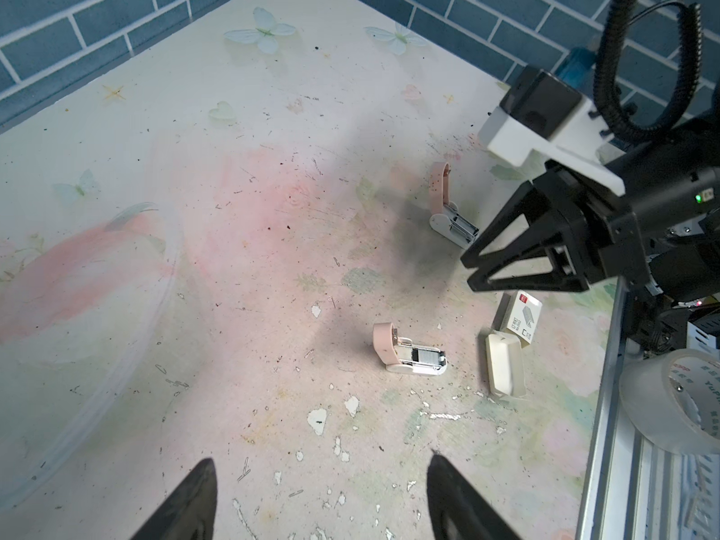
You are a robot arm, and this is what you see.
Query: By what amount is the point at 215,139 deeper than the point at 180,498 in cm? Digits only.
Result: 31
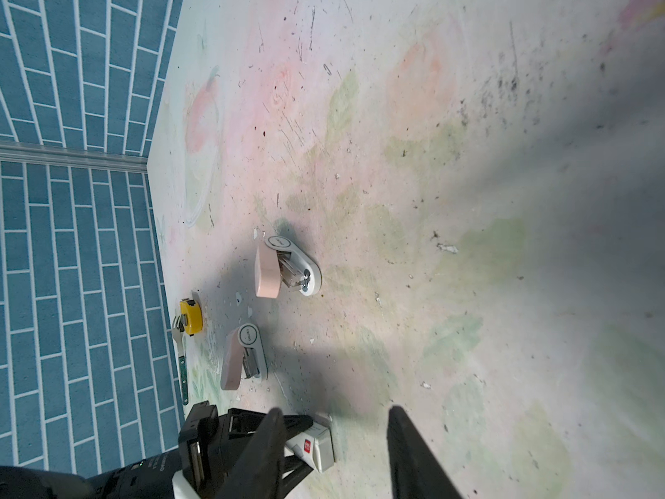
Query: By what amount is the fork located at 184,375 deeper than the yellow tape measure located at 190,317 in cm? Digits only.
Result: 13
